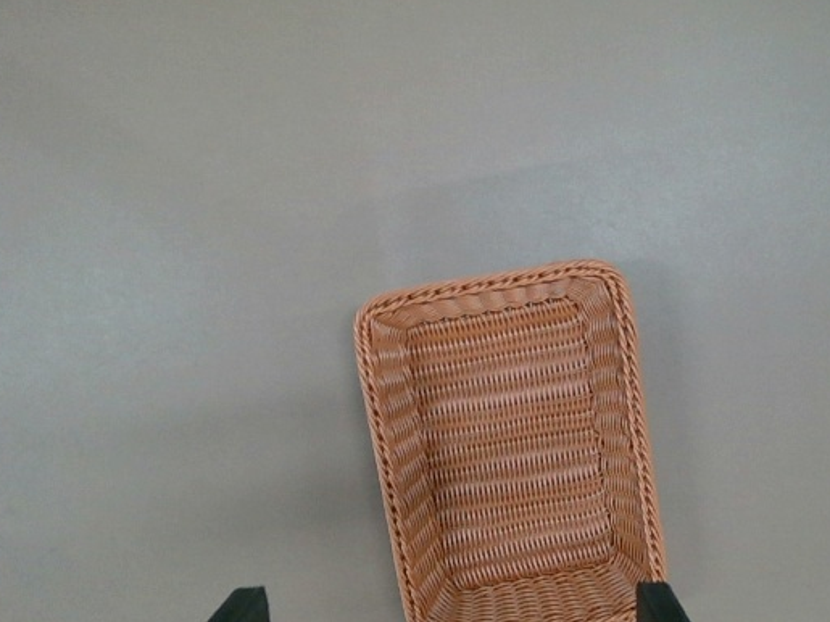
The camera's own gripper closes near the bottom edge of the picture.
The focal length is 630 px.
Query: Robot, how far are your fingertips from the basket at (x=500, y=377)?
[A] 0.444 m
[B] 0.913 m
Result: A
